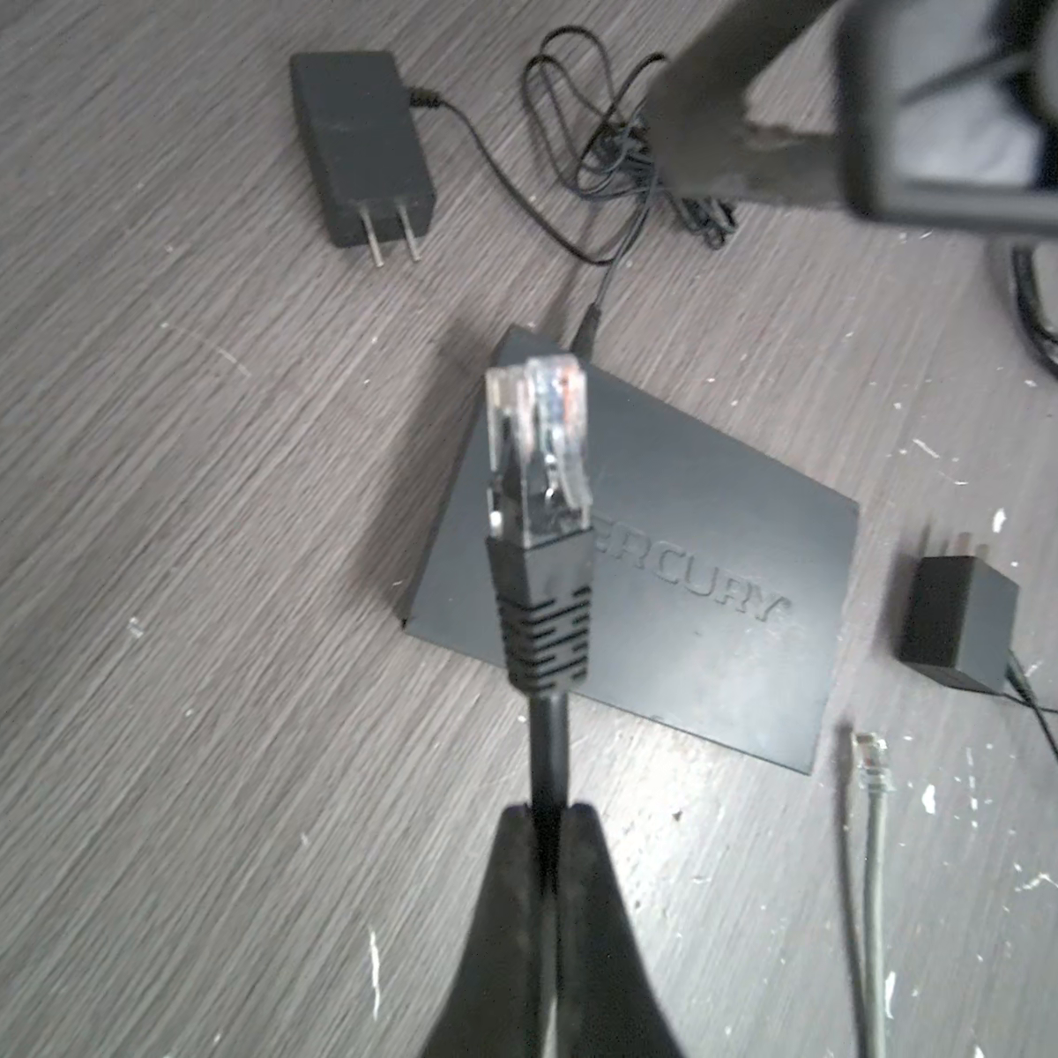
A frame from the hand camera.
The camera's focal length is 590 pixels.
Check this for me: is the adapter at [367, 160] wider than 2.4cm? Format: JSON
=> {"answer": true}
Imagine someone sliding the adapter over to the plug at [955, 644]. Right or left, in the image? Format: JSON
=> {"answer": "right"}
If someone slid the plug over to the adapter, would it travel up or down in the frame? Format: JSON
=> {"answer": "up"}
